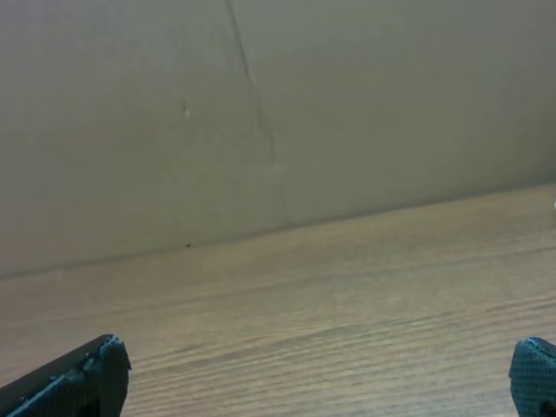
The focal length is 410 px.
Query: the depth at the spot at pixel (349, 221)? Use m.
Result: 0.625 meters.
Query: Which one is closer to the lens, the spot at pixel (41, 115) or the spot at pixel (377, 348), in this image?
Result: The spot at pixel (377, 348).
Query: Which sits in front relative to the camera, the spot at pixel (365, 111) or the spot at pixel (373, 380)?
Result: The spot at pixel (373, 380).
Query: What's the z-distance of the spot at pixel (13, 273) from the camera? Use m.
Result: 0.790 meters.
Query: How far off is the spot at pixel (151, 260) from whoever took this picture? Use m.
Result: 0.691 meters.
